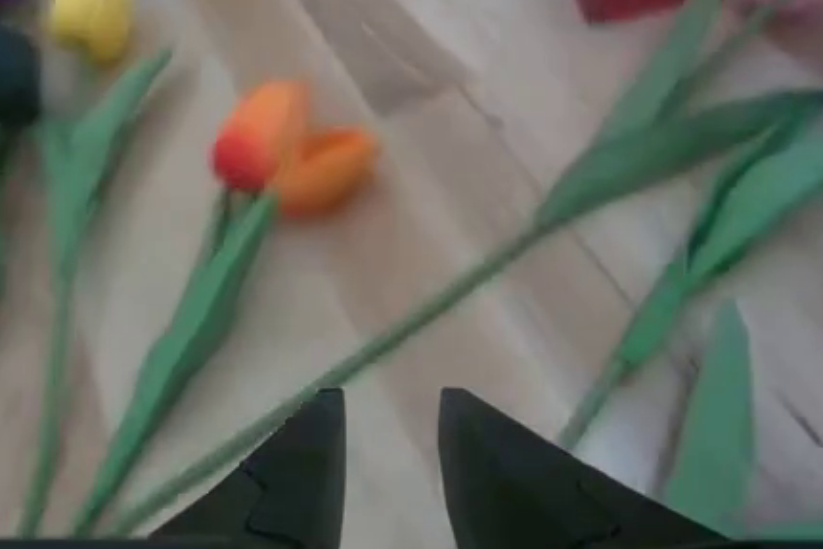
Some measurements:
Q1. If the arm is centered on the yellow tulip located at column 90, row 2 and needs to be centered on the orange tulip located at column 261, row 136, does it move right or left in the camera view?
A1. right

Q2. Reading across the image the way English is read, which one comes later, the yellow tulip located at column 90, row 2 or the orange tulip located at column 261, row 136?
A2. the orange tulip

